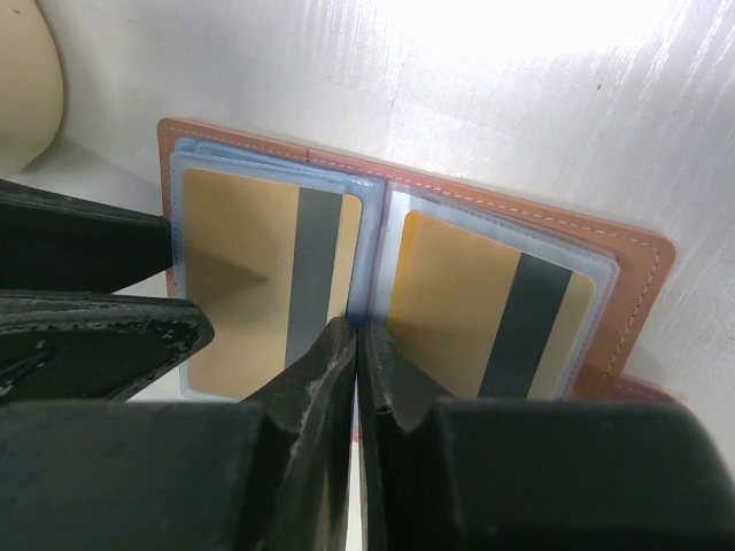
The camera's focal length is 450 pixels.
(1) Need depth of the opened reddish-brown card holder located at column 643, row 247 from the camera. (in cm) Answer in JSON.
Solution: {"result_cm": 11.1}
(2) Is pixel column 138, row 385 at a shallower depth than pixel column 416, row 317? Answer in JSON.
Solution: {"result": true}
(3) Which is closer to where the photo was taken from, pixel column 480, row 310 or pixel column 24, row 127? Answer in JSON.
Solution: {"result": "pixel column 480, row 310"}
(4) How much is the distance from the opened reddish-brown card holder located at column 643, row 247 to pixel column 268, row 216 in cm? Answer in JSON.
Solution: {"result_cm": 10.5}
(5) Measure the straight-line distance from pixel column 495, row 323 to pixel column 480, row 310. (in cm) Answer in JSON.
Solution: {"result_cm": 0.6}
